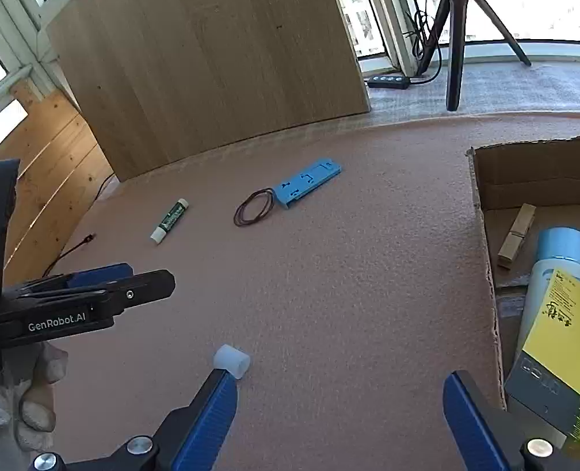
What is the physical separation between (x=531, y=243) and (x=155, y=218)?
1.587 feet

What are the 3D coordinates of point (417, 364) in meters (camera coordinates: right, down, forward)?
(0.083, 0.084, 0.210)

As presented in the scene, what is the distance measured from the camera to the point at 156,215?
0.52 meters

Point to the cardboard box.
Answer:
(492, 252)

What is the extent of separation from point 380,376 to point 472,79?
0.44 meters

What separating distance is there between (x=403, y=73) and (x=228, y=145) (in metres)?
0.30

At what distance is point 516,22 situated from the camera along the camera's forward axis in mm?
413

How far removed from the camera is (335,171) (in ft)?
1.26

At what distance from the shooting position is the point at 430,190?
311mm

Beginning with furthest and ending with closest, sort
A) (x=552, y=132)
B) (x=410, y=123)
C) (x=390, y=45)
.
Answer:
(x=390, y=45), (x=410, y=123), (x=552, y=132)

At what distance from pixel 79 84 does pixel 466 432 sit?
793 millimetres

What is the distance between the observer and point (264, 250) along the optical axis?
0.35 meters

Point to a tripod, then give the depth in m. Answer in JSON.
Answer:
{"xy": [455, 27], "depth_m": 0.346}

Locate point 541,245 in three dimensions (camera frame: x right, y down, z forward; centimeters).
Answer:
(16.6, 0.2, 19.3)

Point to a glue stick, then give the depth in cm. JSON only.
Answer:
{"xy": [169, 222], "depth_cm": 46.2}

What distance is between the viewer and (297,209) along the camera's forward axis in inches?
14.68

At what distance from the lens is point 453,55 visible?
0.36 meters

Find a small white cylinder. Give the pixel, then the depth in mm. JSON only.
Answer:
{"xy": [232, 360], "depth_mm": 265}

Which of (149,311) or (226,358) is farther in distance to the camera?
(149,311)

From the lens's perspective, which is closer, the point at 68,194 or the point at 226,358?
the point at 226,358

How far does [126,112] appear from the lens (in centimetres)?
59.6
